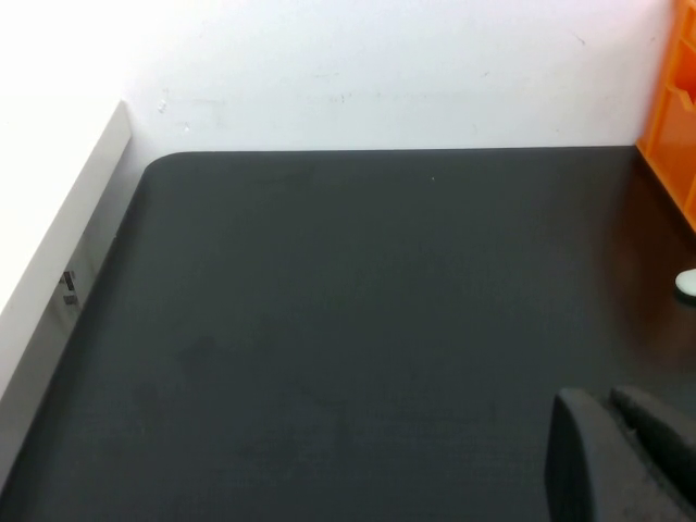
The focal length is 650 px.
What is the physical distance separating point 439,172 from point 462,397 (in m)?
0.219

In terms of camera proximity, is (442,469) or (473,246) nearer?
(442,469)

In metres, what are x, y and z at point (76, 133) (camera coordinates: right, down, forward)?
(-0.197, -0.101, 0.488)

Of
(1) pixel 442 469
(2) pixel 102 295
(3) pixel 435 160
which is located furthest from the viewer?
(3) pixel 435 160

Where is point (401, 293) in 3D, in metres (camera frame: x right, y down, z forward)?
(0.036, 0.015, 0.407)

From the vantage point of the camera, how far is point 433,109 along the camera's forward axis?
1.709 feet

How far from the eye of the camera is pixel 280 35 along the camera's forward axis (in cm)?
48.8

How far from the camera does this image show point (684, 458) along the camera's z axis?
0.088 m

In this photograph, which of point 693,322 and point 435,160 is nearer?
point 693,322

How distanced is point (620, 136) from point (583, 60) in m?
0.075

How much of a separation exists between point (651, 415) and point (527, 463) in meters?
0.232

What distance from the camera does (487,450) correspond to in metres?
0.321

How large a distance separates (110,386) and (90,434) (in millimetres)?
30

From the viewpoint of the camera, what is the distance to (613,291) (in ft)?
1.326

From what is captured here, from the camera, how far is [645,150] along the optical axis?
1.697ft

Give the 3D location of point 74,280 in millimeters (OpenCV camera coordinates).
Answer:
(-194, 7, 477)

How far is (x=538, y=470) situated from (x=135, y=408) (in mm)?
204

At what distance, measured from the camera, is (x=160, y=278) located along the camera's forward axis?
0.420 meters

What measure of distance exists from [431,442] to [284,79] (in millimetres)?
309

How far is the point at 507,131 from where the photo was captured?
531mm

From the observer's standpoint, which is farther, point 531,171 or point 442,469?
point 531,171

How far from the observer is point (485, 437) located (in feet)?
1.071

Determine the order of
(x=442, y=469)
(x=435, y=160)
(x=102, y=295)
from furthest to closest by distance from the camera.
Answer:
(x=435, y=160) → (x=102, y=295) → (x=442, y=469)
